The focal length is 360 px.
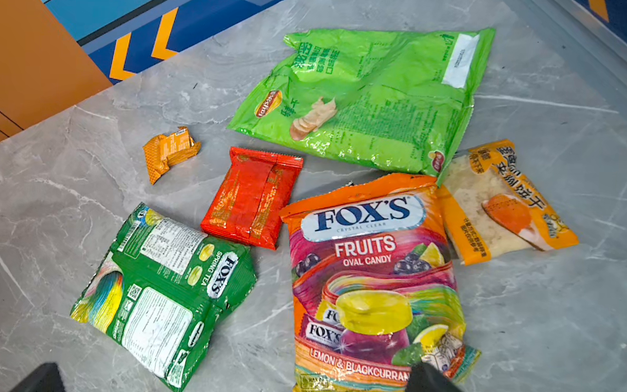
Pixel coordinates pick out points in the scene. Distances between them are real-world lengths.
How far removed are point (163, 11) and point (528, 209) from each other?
49.3 cm

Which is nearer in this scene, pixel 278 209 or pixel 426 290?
pixel 426 290

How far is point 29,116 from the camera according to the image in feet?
1.77

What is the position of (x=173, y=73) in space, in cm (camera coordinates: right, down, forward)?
(-21.5, -17.7, 50.4)

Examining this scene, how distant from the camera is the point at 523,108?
36.9 centimetres

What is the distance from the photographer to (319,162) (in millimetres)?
386

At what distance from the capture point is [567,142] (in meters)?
0.35

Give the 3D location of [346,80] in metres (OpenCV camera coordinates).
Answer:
(0.032, -0.123, 0.414)

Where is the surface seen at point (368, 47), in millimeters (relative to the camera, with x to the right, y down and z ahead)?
(58, -161, 426)

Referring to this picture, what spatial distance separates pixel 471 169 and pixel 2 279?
55.4cm

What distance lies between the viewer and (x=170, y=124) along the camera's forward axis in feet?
1.49

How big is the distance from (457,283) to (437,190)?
0.240 ft

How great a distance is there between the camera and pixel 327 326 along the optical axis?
27.8 centimetres

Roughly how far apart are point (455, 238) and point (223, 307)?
200mm

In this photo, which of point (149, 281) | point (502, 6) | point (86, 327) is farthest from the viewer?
point (502, 6)

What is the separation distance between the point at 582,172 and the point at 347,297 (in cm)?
20.6

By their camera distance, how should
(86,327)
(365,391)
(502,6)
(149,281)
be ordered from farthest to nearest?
1. (502,6)
2. (86,327)
3. (149,281)
4. (365,391)

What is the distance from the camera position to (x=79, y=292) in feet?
1.21

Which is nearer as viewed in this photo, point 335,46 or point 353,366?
point 353,366

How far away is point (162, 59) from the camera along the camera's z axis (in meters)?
0.54

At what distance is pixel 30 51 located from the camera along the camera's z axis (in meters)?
0.46

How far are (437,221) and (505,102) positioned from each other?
0.477ft

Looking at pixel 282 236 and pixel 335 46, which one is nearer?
pixel 282 236
